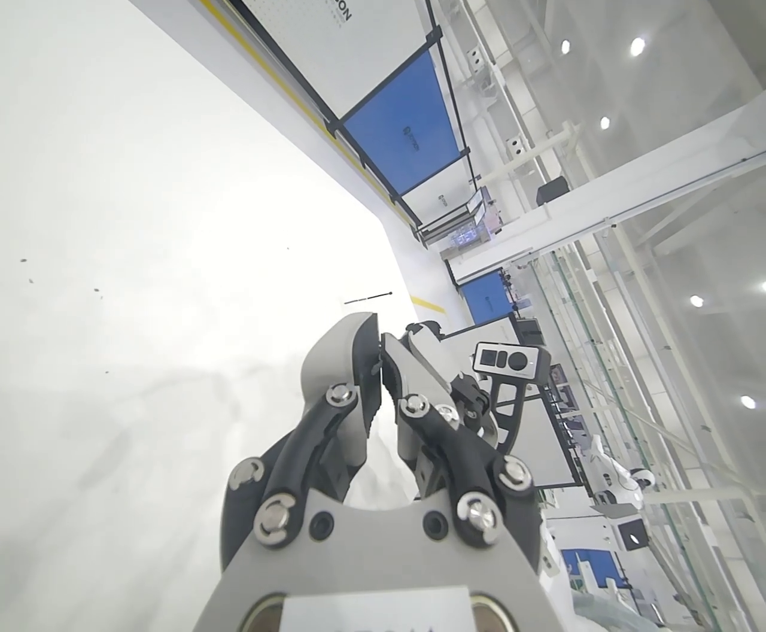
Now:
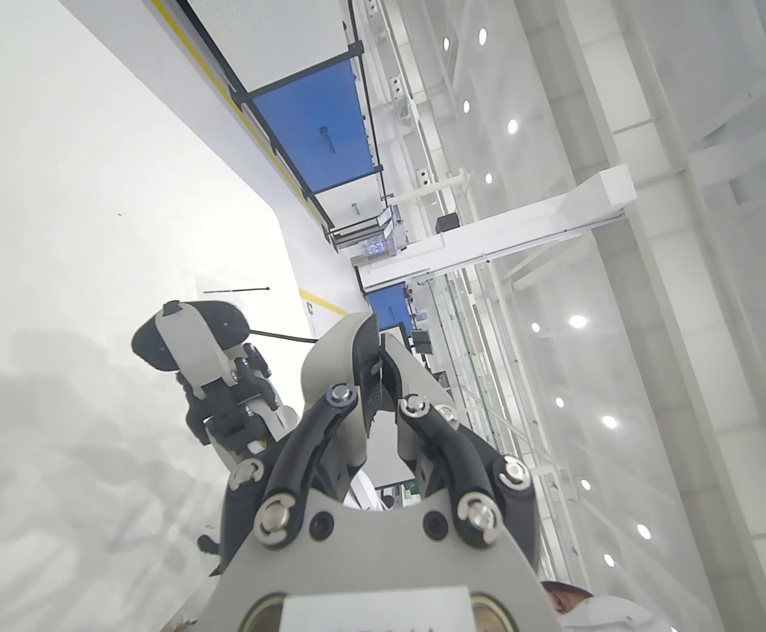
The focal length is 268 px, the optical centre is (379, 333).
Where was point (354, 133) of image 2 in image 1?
[437, 122]
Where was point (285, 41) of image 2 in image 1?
[365, 57]
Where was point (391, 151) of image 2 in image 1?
[474, 129]
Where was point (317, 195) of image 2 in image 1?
[404, 196]
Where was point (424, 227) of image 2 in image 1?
[520, 203]
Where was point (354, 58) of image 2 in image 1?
[433, 47]
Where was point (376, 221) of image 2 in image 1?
[465, 208]
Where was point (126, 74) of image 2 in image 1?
[272, 130]
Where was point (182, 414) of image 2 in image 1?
hidden
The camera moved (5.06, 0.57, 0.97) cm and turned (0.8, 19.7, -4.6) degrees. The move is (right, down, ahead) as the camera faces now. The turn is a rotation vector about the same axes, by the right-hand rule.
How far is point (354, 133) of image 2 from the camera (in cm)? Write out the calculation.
Same point in image 1: (437, 122)
Lens distortion: small
With the camera's turn undone = (437, 122) rotated by (-0.8, -19.7, 4.6) degrees = (360, 134)
Parallax in x = 360 - 354 = 6 px, too small to triangulate
Estimated depth ≈ 250.2 cm
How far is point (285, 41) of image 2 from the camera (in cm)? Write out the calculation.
Same point in image 1: (365, 57)
Lens distortion: small
With the camera's turn undone = (365, 57) rotated by (-0.8, -19.7, 4.6) degrees = (292, 43)
Parallax in x = 292 - 285 = 7 px, too small to triangulate
Estimated depth ≈ 163.0 cm
